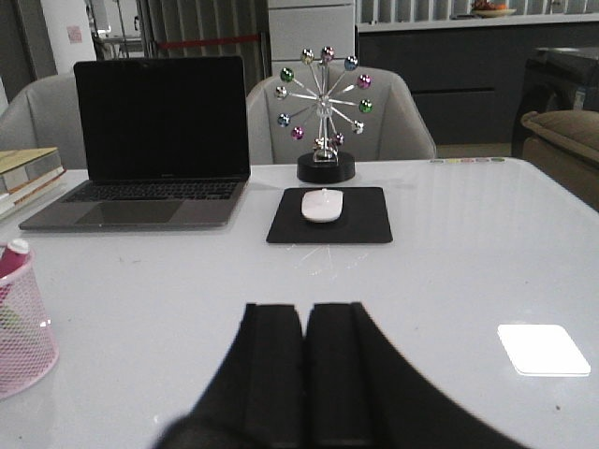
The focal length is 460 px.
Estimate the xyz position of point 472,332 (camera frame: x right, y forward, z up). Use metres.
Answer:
(0.157, 0.414, -0.106)

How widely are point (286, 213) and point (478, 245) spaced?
0.869 feet

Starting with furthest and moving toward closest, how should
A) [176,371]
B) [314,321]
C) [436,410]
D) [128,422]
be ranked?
1. [176,371]
2. [128,422]
3. [314,321]
4. [436,410]

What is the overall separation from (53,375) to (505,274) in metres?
0.45

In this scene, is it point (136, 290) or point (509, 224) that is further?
point (509, 224)

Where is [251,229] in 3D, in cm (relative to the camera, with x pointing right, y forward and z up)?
(-6.3, 63.8, -2.2)

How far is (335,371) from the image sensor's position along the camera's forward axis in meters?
0.09

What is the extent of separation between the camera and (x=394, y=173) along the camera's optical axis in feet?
2.72

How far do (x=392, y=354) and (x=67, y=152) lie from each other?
129.9 cm

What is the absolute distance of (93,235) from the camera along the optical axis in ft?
2.12

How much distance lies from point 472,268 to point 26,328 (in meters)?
0.43

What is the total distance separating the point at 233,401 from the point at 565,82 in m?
2.01

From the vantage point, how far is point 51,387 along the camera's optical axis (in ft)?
1.24

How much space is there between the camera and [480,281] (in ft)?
1.61

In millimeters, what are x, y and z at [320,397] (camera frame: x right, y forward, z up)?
(4, 86, -34)

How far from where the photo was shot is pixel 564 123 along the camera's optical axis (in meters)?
1.41

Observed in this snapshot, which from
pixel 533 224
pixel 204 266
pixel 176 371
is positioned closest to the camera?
pixel 176 371

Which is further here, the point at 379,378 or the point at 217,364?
the point at 217,364

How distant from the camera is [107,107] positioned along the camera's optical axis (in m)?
0.82

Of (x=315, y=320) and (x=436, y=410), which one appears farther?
(x=315, y=320)

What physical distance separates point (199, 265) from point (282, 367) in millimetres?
475

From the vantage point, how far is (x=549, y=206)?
0.66 meters

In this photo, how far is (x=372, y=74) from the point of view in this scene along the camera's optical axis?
1015mm
